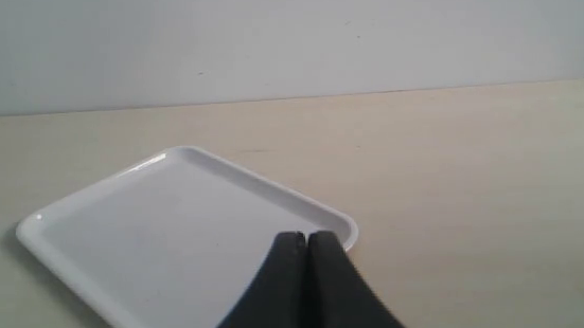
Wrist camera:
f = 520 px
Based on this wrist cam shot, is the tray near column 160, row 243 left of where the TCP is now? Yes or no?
Yes.
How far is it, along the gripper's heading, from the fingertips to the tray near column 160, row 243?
I'd say 0.287 meters.
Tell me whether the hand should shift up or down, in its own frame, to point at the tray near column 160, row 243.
The gripper should go down.
